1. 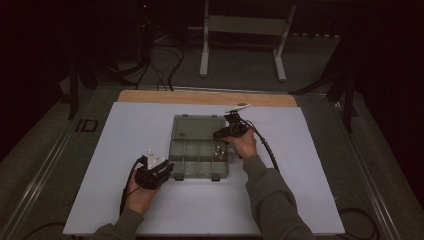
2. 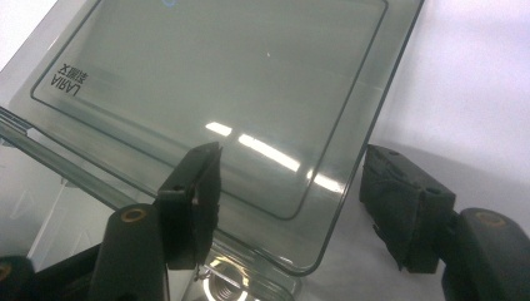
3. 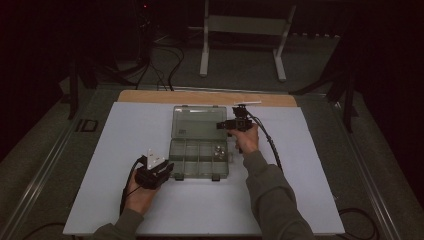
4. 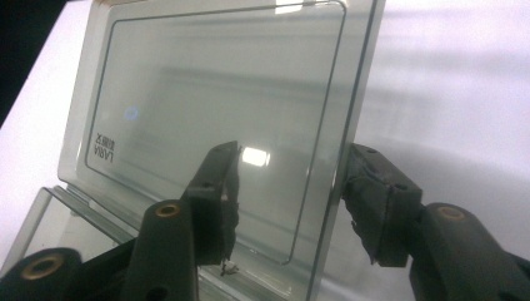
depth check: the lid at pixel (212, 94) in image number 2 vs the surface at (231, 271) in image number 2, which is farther the lid at pixel (212, 94) in image number 2
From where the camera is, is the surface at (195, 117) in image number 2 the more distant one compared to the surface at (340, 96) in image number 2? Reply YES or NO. YES
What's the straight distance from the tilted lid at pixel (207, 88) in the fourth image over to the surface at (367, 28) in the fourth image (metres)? 0.094 m
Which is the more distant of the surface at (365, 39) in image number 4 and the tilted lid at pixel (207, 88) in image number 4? the tilted lid at pixel (207, 88) in image number 4
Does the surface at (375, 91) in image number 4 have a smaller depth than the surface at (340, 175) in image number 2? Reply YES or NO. NO
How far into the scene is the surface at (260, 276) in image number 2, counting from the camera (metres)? 0.111 m
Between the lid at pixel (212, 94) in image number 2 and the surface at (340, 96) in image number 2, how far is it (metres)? 0.063 m
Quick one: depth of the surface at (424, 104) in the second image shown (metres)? 0.108 m
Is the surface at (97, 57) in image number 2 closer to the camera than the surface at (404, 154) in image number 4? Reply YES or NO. NO
